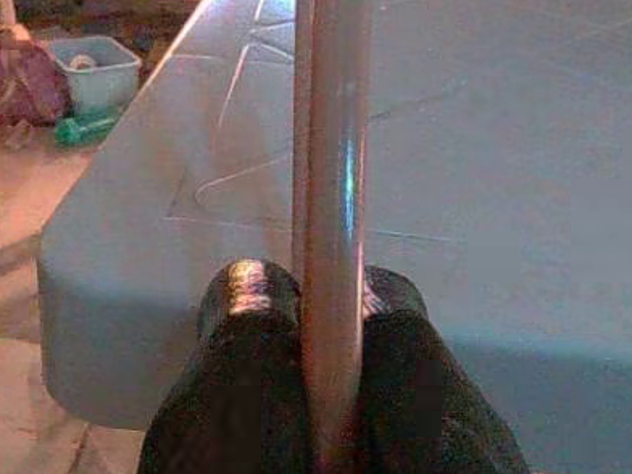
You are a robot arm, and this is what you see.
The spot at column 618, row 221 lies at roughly 7.0 inches from the camera.
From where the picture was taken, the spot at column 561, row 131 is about 9.0 inches away.
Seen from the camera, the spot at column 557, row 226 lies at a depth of 6.7 inches.
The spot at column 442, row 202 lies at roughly 6.8 inches from the camera.
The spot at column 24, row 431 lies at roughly 37.5 inches from the camera.
